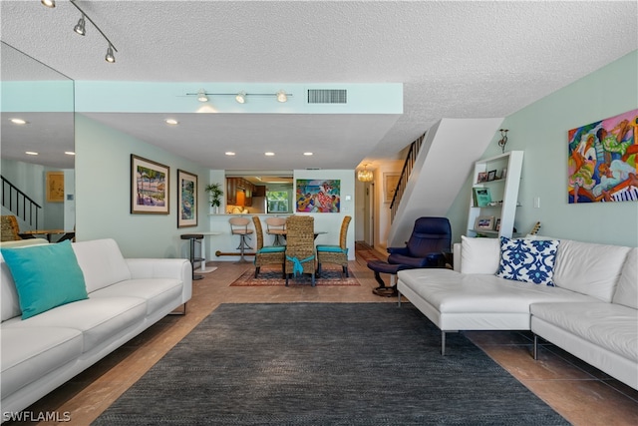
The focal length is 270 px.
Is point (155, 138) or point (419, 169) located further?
point (419, 169)

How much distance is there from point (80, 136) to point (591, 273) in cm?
518

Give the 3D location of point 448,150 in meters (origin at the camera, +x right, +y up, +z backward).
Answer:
(2.08, 1.01, -4.38)

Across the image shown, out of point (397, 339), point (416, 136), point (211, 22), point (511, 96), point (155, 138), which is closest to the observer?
point (211, 22)

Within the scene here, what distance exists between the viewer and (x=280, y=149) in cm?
470

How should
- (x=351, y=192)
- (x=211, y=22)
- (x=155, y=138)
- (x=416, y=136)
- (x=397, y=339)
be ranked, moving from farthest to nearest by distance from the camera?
(x=351, y=192) > (x=416, y=136) > (x=155, y=138) > (x=397, y=339) > (x=211, y=22)

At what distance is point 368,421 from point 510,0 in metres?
2.71

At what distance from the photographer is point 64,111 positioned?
9.39 ft

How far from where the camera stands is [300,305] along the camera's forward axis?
345cm

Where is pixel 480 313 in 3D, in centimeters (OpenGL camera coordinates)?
(130, -81, -219)

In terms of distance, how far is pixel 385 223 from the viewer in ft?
25.9

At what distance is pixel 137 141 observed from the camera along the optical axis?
3.98m

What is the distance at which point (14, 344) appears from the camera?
1399mm

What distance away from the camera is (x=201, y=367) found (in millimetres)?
2029

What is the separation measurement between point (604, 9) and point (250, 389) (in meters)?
3.47

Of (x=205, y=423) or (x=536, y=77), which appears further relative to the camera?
(x=536, y=77)

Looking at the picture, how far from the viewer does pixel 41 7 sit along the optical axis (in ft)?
6.06

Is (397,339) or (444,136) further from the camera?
(444,136)

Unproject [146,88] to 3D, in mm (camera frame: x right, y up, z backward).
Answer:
(-1855, 1336, -2920)

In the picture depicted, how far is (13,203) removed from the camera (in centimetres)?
227

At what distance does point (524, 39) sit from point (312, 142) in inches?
107

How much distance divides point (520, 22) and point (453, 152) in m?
2.62

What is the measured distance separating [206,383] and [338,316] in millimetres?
1572
